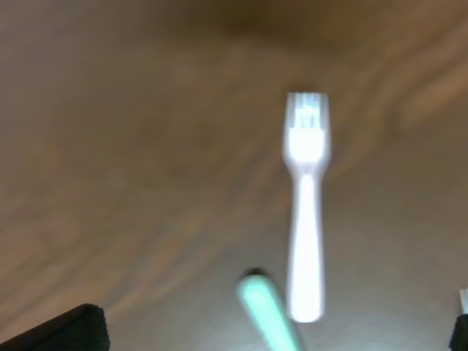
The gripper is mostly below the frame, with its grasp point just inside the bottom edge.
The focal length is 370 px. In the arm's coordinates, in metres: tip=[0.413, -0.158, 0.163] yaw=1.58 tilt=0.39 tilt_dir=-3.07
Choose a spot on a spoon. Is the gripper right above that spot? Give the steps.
Spoon: at (257, 291)
Spot straight below the gripper: (283, 242)
Gap right in the image ~ -0.018 m
Gap up in the image ~ -0.036 m
Image right, in the arm's axes = (cos(yaw), sin(yaw)) = (cos(1.58), sin(1.58)) = (-0.009, 1.000)
Image up, in the arm's axes = (-sin(yaw), cos(yaw)) = (-1.000, -0.009)
Move = gap right * image right + gap up * image up = -0.018 * (-0.009, 1.000) + (-0.036) * (-1.000, -0.009) = (0.036, -0.018) m
Goal = tip + move = (0.413, -0.158) + (0.036, -0.018) = (0.449, -0.176) m
Length of the move = sqrt(0.036**2 + (-0.018)**2) = 0.040 m
Lined up (within 0.02 m)? 0.040 >= 0.02, so no
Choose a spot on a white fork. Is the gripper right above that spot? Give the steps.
White fork: at (308, 106)
Spot straight below the gripper: (283, 242)
Gap right in the image ~ 0.018 m
Gap up in the image ~ 0.096 m
Image right, in the arm's axes = (cos(yaw), sin(yaw)) = (cos(1.58), sin(1.58)) = (-0.009, 1.000)
Image up, in the arm's axes = (-sin(yaw), cos(yaw)) = (-1.000, -0.009)
Move = gap right * image right + gap up * image up = 0.018 * (-0.009, 1.000) + 0.096 * (-1.000, -0.009) = (-0.096, 0.017) m
Goal = tip + move = (0.413, -0.158) + (-0.096, 0.017) = (0.317, -0.141) m
Length of the move = sqrt((-0.096)**2 + 0.017**2) = 0.097 m
Lined up (within 0.02 m)? 0.097 >= 0.02, so no
